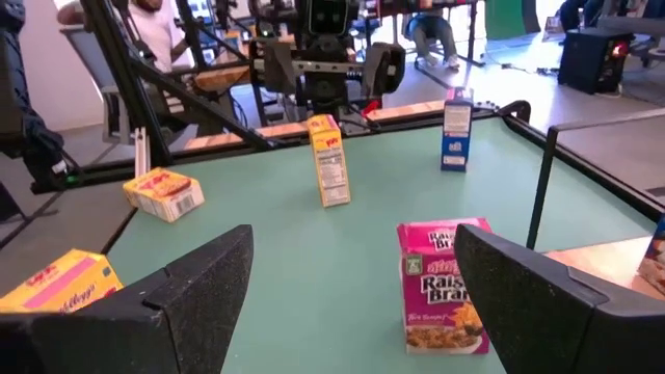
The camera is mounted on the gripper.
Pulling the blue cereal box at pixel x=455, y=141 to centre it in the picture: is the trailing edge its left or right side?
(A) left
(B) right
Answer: B
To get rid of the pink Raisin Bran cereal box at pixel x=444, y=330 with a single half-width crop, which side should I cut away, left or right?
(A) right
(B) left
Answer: A
